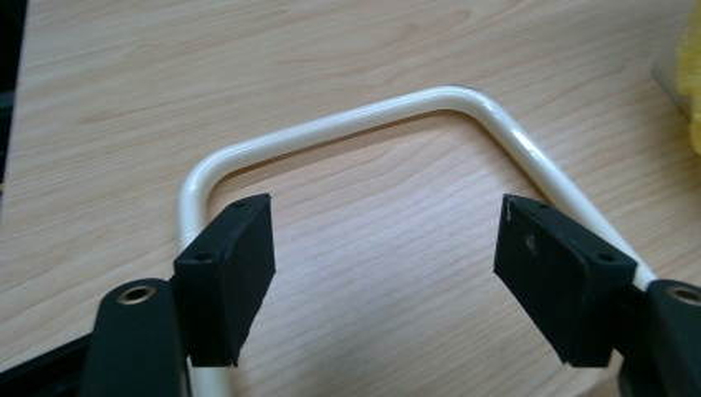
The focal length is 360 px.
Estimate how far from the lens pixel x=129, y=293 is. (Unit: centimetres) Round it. 7 cm.
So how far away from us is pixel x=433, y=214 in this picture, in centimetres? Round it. 16 cm.
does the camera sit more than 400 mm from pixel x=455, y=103 No.
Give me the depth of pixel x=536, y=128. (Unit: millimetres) 189 mm.
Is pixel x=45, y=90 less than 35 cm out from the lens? Yes.
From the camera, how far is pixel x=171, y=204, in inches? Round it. 7 in.
